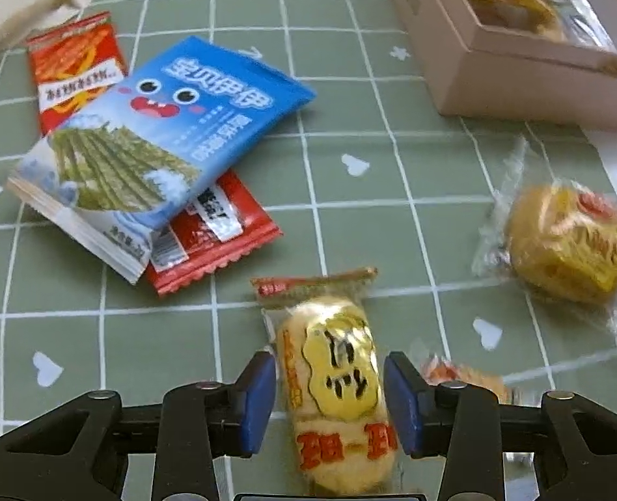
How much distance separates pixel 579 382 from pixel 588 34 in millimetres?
260

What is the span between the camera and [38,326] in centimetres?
19.3

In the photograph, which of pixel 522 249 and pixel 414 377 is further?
pixel 522 249

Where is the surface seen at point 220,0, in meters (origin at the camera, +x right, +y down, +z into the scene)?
(-0.065, -0.181, 0.317)

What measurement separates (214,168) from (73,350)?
103mm

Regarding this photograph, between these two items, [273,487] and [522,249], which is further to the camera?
[522,249]

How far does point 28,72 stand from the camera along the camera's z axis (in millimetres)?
266

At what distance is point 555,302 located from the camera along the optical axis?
0.740ft

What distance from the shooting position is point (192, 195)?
0.684 feet

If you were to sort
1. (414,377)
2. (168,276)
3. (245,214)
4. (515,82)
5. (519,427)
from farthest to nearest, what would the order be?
(515,82), (245,214), (168,276), (414,377), (519,427)

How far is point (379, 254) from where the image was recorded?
0.229m

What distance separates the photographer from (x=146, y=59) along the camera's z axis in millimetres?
278

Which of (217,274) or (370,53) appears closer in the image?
(217,274)

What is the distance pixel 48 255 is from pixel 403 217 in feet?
0.574

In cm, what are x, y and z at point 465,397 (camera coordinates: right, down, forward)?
(3.2, 3.0, 9.3)

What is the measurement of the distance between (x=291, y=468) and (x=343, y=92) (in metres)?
0.208

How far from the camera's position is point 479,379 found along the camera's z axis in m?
0.201

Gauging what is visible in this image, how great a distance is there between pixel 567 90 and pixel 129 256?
26.8 centimetres

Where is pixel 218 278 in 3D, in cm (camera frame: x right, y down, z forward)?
(-4.0, 1.3, 21.4)

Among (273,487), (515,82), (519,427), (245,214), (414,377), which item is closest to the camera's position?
(519,427)

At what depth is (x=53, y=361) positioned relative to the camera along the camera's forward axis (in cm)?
18.7

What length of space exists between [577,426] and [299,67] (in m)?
0.264

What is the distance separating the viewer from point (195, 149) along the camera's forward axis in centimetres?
21.7
